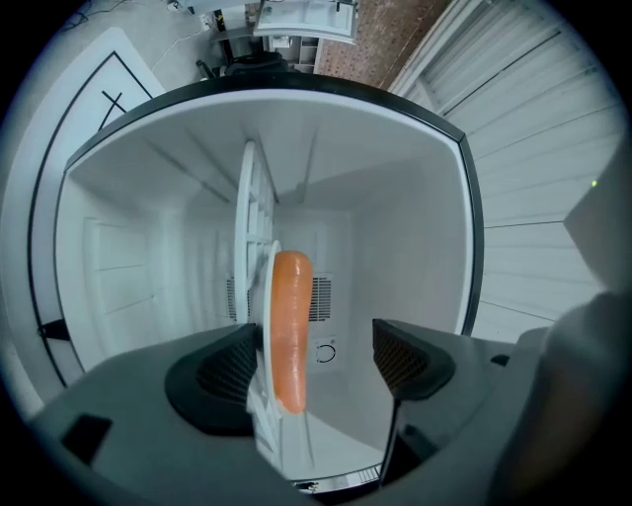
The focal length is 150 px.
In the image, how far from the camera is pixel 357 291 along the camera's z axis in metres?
0.240

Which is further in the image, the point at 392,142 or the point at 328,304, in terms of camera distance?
the point at 328,304

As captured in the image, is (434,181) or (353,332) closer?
(434,181)

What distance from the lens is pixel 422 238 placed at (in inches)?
4.64

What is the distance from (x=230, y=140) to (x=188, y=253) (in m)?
0.234

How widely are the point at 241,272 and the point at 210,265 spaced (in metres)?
0.199

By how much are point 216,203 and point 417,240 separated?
27.9cm

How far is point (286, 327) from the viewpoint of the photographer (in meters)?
0.103

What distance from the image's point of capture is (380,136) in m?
0.086

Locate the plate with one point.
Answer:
[265, 295]

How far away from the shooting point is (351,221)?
0.258 metres

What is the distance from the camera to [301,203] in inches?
8.81

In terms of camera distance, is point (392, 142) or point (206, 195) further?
point (206, 195)

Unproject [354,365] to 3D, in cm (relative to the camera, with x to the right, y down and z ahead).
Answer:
(6.7, 20.8, 23.0)

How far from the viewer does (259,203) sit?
13.1cm

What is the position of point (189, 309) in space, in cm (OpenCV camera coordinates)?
(-24.4, 11.2, 22.4)

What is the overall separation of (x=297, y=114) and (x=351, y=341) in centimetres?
31.9

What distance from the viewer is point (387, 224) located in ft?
0.549
